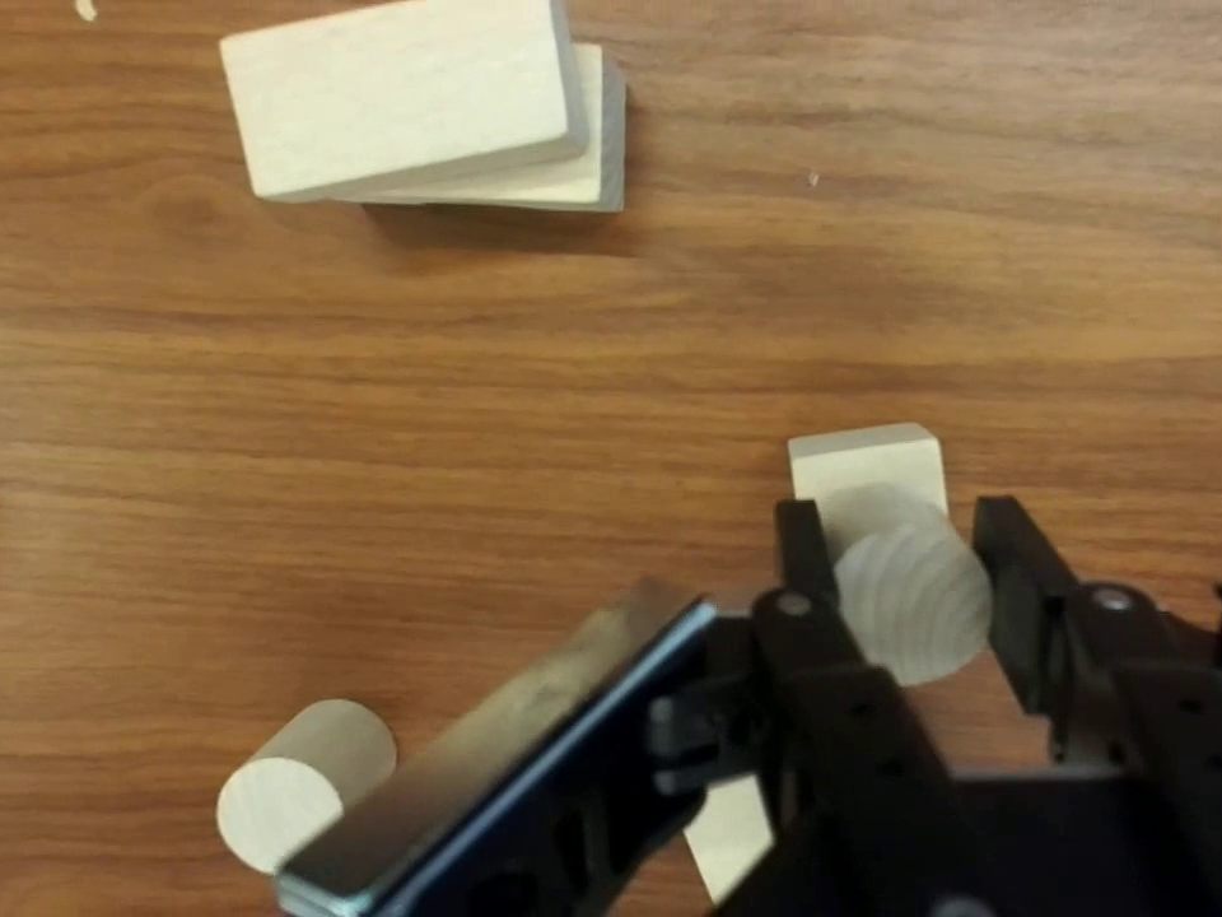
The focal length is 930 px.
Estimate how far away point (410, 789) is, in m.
0.091
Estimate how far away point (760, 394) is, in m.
0.220
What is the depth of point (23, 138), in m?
0.218
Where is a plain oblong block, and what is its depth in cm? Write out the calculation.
Location: (415, 91)
Endpoints: (237, 120), (574, 64)
Size in the image = √((574 - 237)² + (120 - 64)²) = 342 px
Physical size ≈ 6.5 cm
Depth = focal length × physical size / size in the image = 930 × 6.5 / 342 = 17.7 cm
